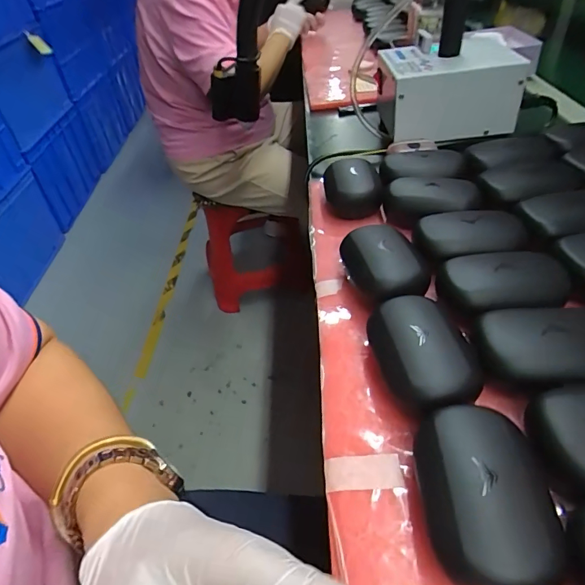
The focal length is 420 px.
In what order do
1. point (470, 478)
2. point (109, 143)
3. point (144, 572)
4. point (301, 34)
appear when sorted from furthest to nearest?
point (109, 143) > point (301, 34) > point (470, 478) > point (144, 572)

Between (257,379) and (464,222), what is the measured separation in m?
0.92

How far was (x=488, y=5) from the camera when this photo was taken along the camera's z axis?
1.06 m

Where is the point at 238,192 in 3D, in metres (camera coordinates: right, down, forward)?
(-0.141, -0.259, 1.091)

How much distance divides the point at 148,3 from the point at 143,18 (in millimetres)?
32

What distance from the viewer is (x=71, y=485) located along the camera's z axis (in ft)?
0.69

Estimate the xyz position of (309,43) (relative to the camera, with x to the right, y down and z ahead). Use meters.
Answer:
(0.040, -0.601, 1.015)

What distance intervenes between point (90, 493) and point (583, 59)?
5.062 ft

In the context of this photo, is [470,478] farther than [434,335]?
No

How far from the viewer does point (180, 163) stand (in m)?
1.06

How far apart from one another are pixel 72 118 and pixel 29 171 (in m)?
0.44

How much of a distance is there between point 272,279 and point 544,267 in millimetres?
1052

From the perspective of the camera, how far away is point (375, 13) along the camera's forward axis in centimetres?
96.7

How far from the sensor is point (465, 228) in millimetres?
341

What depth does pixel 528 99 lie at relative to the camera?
50.8 centimetres

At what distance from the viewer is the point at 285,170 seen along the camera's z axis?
3.536 feet

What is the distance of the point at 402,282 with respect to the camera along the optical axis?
0.30 meters

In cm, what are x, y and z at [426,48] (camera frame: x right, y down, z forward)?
(17.0, -30.9, 53.5)

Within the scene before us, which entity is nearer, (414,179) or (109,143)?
(414,179)

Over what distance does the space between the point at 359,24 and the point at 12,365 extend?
1084 mm

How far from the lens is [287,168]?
3.545ft

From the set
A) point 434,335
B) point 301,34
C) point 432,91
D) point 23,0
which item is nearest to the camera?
point 434,335

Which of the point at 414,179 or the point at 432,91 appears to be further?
the point at 432,91
